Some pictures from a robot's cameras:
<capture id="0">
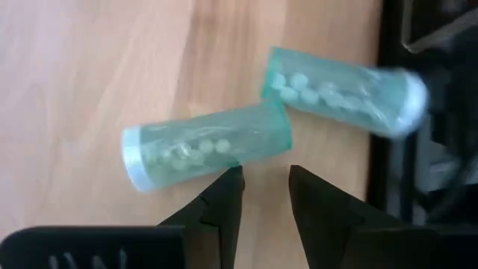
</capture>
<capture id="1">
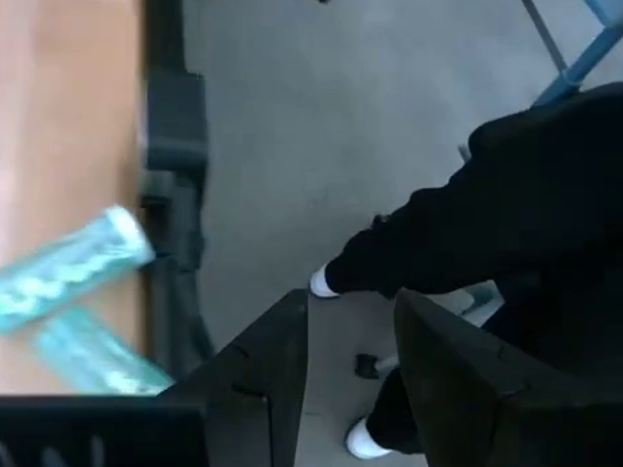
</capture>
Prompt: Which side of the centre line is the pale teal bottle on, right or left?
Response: left

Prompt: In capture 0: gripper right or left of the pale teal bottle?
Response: left

